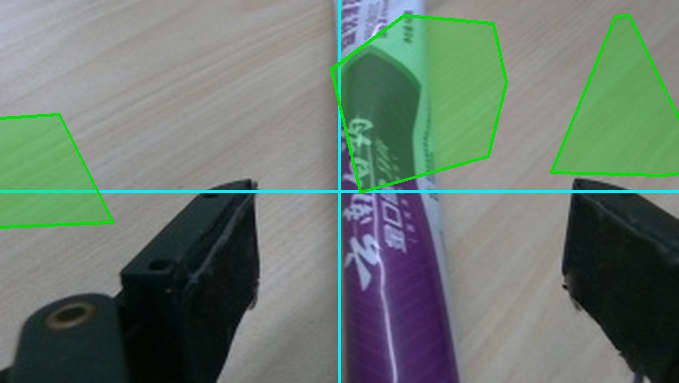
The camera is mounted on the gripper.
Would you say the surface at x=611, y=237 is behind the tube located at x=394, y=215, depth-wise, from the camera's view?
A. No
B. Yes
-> A.
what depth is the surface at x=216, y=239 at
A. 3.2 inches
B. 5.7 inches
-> A.
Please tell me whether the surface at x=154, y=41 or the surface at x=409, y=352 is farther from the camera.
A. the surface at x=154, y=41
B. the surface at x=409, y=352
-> A.
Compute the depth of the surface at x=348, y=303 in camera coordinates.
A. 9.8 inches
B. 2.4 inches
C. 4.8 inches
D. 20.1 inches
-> C.
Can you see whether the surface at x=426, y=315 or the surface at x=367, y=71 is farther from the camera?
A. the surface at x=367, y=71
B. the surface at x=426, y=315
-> A.
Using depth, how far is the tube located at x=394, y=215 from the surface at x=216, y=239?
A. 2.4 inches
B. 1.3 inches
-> A.
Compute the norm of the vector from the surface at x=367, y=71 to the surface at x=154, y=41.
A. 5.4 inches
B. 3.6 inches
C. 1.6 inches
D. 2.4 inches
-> B.
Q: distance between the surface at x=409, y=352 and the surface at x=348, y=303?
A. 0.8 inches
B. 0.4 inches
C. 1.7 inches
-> A.
